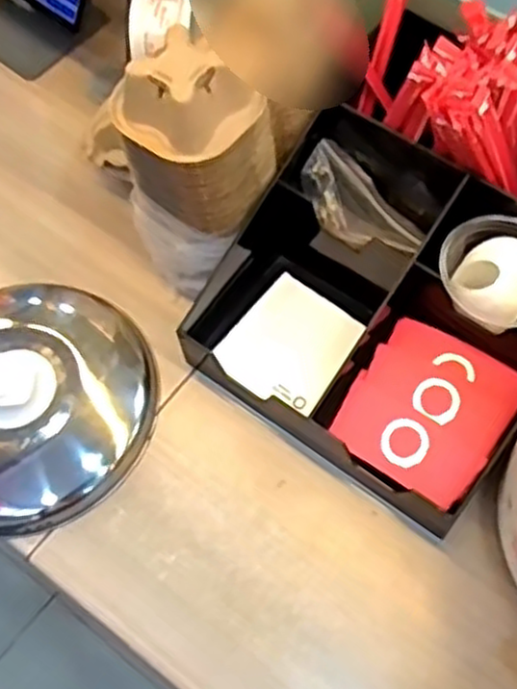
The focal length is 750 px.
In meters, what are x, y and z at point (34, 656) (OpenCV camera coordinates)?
(-0.412, 0.579, 1.394)

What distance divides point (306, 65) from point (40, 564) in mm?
647

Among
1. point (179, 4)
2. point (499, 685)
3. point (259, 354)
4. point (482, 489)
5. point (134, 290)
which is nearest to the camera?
point (499, 685)

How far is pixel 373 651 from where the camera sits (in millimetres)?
586

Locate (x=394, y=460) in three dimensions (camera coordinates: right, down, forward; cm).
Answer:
(11.0, 9.4, 59.9)

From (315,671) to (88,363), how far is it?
326 mm

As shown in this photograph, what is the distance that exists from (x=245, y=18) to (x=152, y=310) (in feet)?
1.206

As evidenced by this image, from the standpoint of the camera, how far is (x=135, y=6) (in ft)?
2.598

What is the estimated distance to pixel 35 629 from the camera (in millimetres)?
1418

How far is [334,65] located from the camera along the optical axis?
942 mm

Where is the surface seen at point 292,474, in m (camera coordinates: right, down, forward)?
(0.030, 0.114, 0.645)

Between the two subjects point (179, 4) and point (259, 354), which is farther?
point (179, 4)

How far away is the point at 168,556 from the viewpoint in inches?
24.48

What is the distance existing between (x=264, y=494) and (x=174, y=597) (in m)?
0.111

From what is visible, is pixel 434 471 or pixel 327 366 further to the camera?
pixel 327 366

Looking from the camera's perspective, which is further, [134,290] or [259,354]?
[134,290]

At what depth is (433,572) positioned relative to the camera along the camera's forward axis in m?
0.607

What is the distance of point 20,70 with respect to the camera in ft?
2.957

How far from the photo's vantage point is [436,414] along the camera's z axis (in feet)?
1.998

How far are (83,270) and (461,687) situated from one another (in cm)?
63.3

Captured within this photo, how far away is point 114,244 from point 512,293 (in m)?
0.509

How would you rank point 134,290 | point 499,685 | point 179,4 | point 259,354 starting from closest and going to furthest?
point 499,685 < point 259,354 < point 179,4 < point 134,290

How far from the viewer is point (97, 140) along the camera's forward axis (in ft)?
2.505
